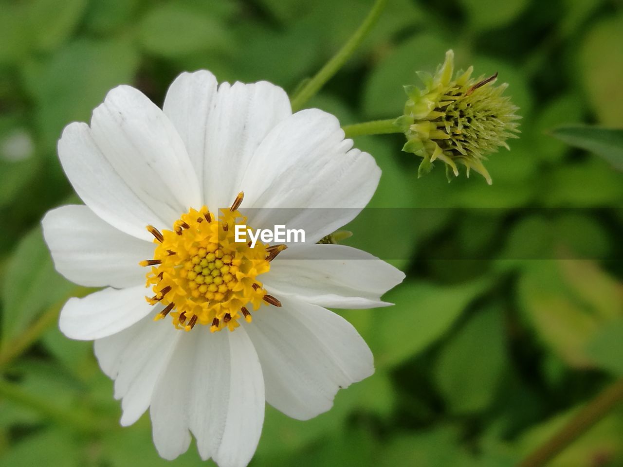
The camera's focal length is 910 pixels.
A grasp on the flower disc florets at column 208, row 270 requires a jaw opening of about 1.1 cm.
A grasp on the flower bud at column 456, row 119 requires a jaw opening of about 1.1 cm.
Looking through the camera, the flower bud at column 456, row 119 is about 8.1 cm away.
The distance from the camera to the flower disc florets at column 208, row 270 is 7.9 cm.
